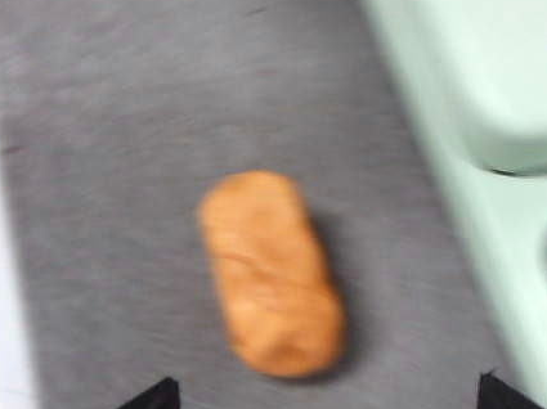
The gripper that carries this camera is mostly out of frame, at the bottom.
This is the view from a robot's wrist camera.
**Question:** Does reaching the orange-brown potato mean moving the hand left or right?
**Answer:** left

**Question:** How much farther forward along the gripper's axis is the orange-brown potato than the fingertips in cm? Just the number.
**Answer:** 11.6

